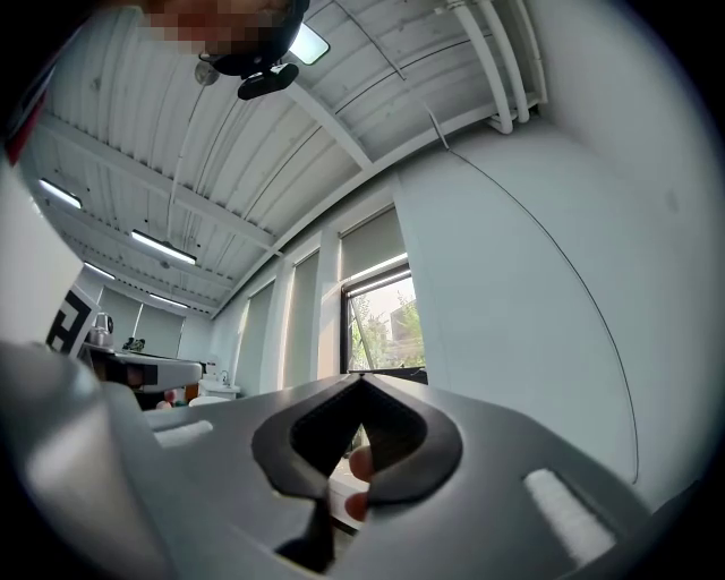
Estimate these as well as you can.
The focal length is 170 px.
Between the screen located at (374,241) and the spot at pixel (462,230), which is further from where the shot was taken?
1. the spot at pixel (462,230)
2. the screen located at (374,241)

2

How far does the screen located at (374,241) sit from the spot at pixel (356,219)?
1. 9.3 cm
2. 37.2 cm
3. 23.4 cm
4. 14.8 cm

2

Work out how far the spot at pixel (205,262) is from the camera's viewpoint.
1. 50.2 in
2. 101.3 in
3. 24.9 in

2

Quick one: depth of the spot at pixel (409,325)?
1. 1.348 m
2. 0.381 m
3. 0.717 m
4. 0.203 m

1

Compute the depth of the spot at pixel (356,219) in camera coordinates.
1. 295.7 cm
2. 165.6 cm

2

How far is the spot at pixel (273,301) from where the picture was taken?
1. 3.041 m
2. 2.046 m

2

